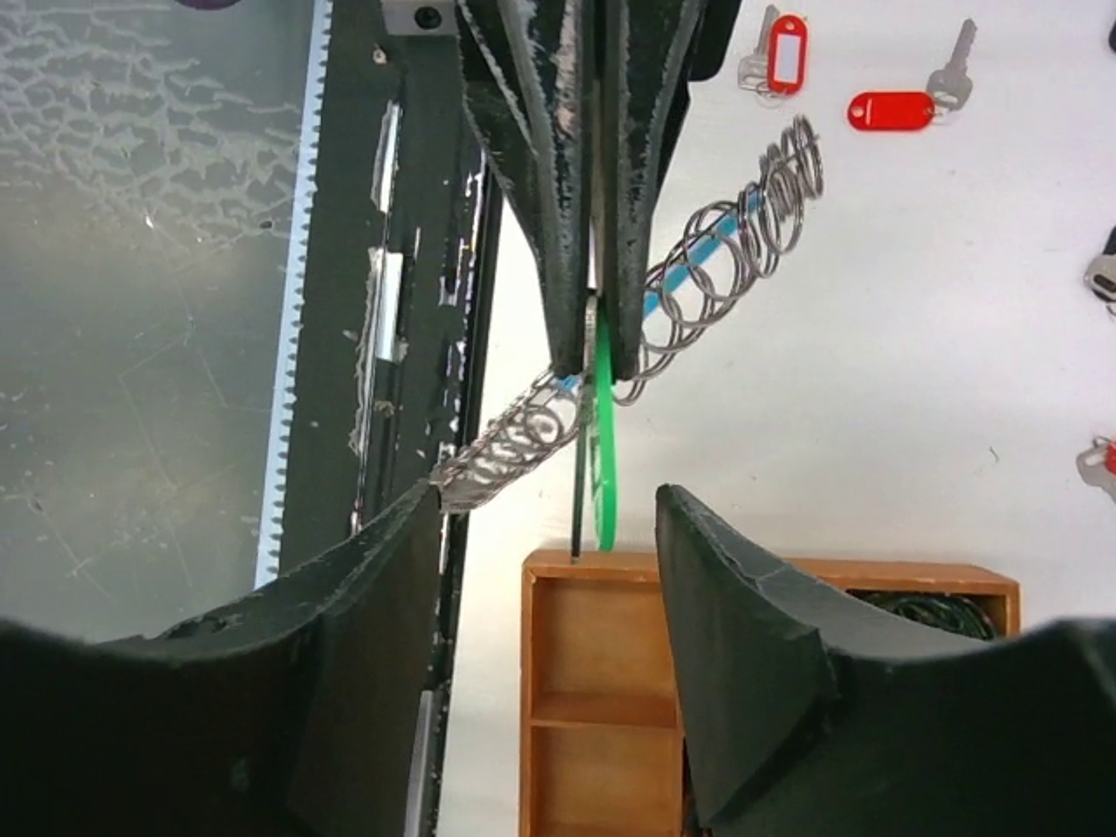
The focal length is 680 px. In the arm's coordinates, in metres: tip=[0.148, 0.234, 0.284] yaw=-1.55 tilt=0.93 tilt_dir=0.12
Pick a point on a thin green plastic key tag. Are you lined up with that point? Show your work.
Thin green plastic key tag: at (602, 428)
Going straight down, the gripper lands at: (607, 464)
Error right in the image ≈ 0.013 m
Error up in the image ≈ 0.015 m
Image right, in the arm's axes = (cos(yaw), sin(yaw)) = (cos(-1.55), sin(-1.55)) = (0.021, -1.000)
Image up, in the arm's axes = (-sin(yaw), cos(yaw)) = (1.000, 0.021)
Move = error right * image right + error up * image up = 0.013 * (0.021, -1.000) + 0.015 * (1.000, 0.021) = (0.015, -0.013) m
New position = tip + move = (0.148, 0.234) + (0.015, -0.013) = (0.163, 0.221) m
Length of the move = sqrt(0.015^2 + (-0.013)^2) = 0.01985 m
Lined up (within 0.02 m)? 0.01985 < 0.02, so yes
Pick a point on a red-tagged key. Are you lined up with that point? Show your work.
Red-tagged key: at (877, 108)
Going straight down, the gripper lands at: (607, 464)
Error right in the image ≈ 0.162 m
Error up in the image ≈ 0.212 m
Image right, in the arm's axes = (cos(yaw), sin(yaw)) = (cos(-1.55), sin(-1.55)) = (0.021, -1.000)
Image up, in the arm's axes = (-sin(yaw), cos(yaw)) = (1.000, 0.021)
Move = error right * image right + error up * image up = 0.162 * (0.021, -1.000) + 0.212 * (1.000, 0.021) = (0.215, -0.158) m
New position = tip + move = (0.148, 0.234) + (0.215, -0.158) = (0.363, 0.076) m
Length of the move = sqrt(0.215^2 + (-0.158)^2) = 0.267 m
Lined up (within 0.02 m)? 0.267 >= 0.02, so no
